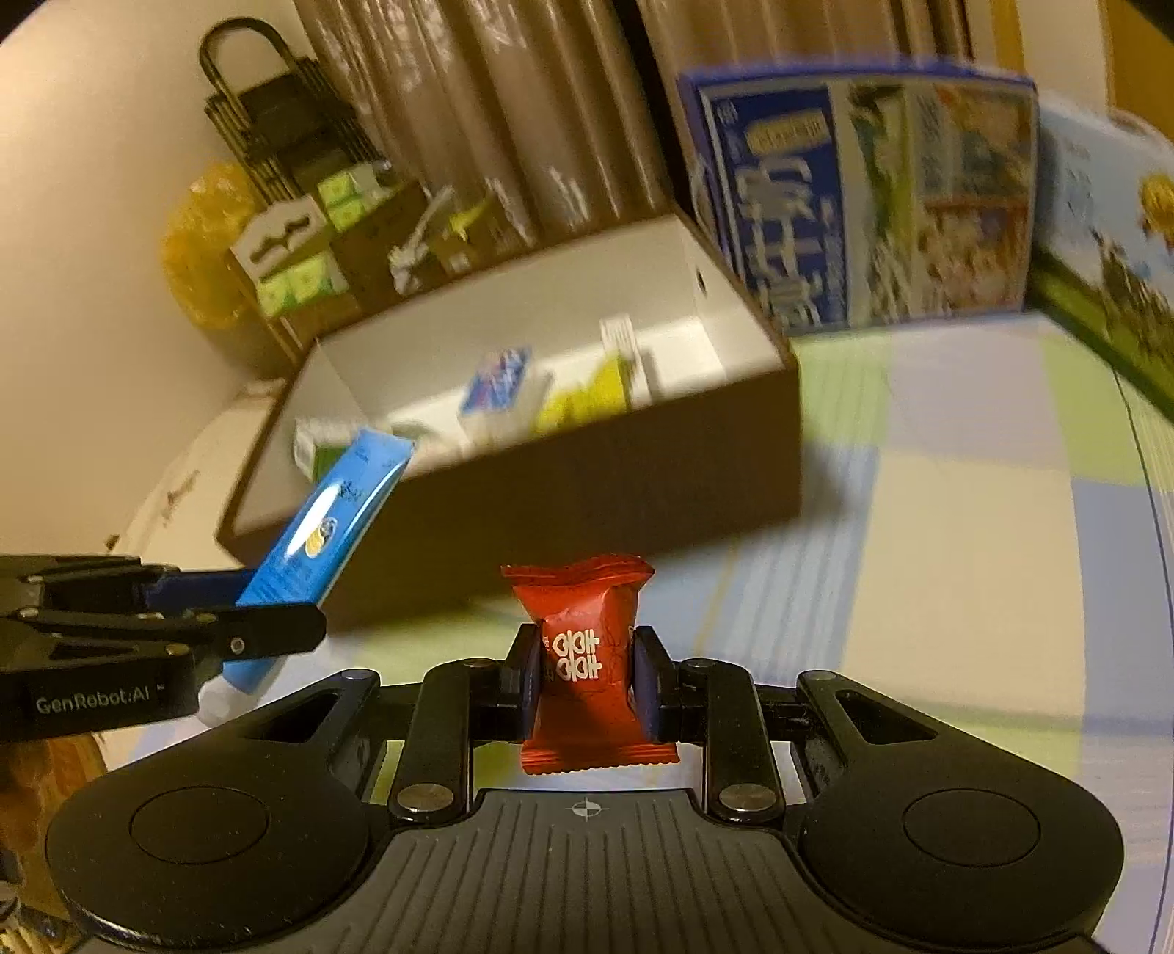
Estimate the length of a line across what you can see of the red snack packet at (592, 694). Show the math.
True span ~ 5.3 cm
Opposite edges: (580, 562), (600, 767)
Span in pixels = sqrt((600 - 580)**2 + (767 - 562)**2) = 206 px
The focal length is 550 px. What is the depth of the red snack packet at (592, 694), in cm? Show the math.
Distance = focal length * true span / span in pixels = 550 * 5.3 / 206 = 14.2 cm
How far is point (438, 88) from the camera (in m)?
1.273
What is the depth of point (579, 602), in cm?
13.5
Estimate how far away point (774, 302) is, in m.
0.391
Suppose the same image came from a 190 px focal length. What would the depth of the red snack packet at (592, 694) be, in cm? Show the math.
Distance = focal length * true span / span in pixels = 190 * 5.3 / 206 = 4.9 cm
